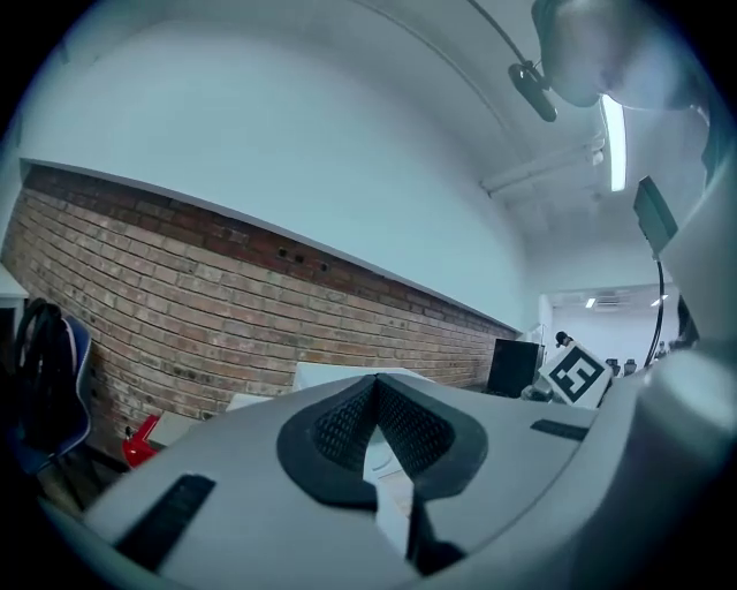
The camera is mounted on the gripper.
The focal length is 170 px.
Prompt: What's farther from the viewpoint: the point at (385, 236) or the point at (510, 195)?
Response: the point at (510, 195)

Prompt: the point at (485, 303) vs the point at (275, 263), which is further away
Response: the point at (485, 303)

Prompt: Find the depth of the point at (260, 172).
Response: 52 centimeters

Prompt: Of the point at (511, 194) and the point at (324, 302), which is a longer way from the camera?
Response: the point at (511, 194)

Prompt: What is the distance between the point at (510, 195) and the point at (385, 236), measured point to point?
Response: 244 centimeters

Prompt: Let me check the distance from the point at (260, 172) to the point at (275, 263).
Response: 37 centimeters

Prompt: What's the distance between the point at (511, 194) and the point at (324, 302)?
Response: 283 centimeters

